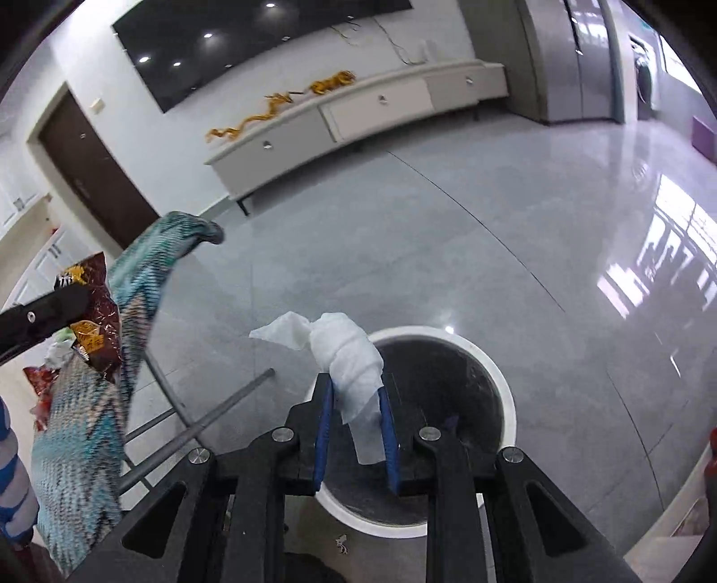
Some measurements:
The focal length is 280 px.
Can you tell how far the white crumpled paper tissue at pixel (354,358) is from the camera? Reply in plain English.
Looks like 12.0cm.
closer one? pixel (307,309) / pixel (356,409)
Reply in plain English.
Pixel (356,409) is closer.
What's the z-distance of pixel (172,244) from the camera? Reply in plain English.
The camera is 32.9cm from pixel (172,244).
